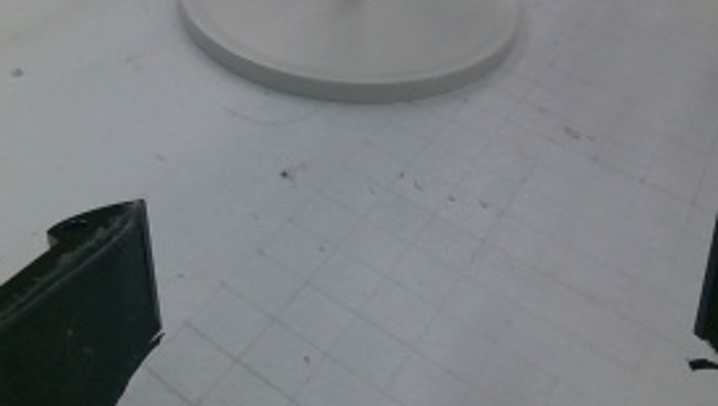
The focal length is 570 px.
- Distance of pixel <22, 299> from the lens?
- From where the picture was taken, pixel <22, 299> is about 6.3 centimetres away.
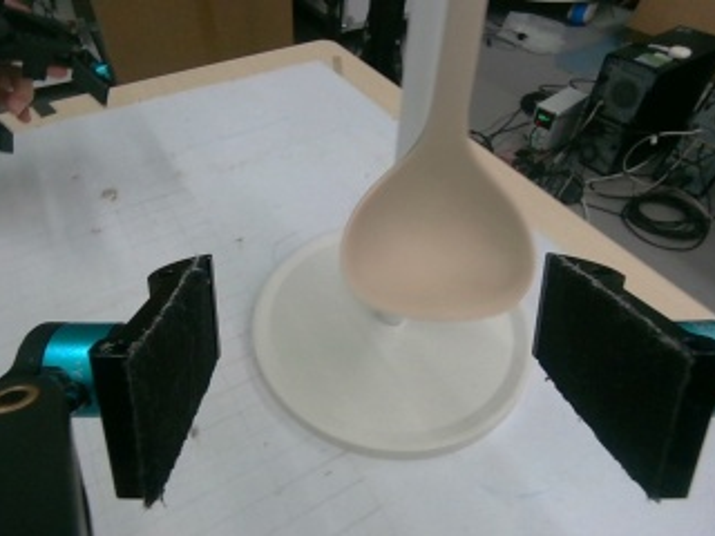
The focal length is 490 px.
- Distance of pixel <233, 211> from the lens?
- From where the picture was taken, pixel <233, 211> is about 46.7 centimetres away.
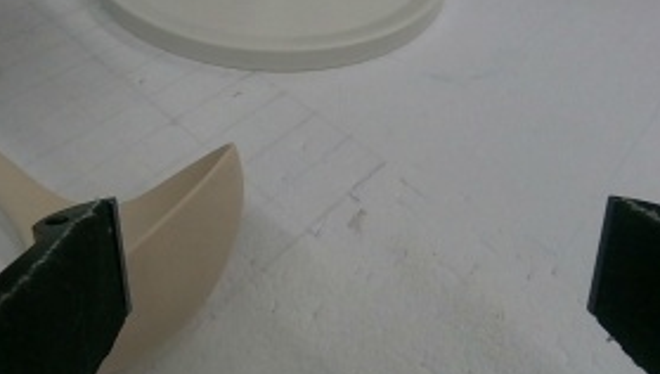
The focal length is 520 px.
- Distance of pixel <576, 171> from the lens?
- From where the picture was taken, pixel <576, 171> is about 22.0 centimetres away.
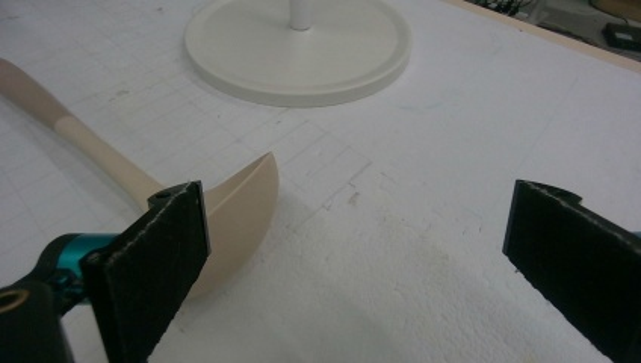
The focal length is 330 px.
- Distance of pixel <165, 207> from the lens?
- From where the picture was taken, pixel <165, 207> is about 7.1 centimetres away.
